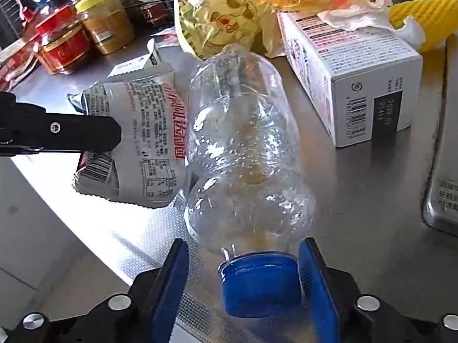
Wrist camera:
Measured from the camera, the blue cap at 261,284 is 99 millimetres away.
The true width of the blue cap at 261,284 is 29 millimetres.
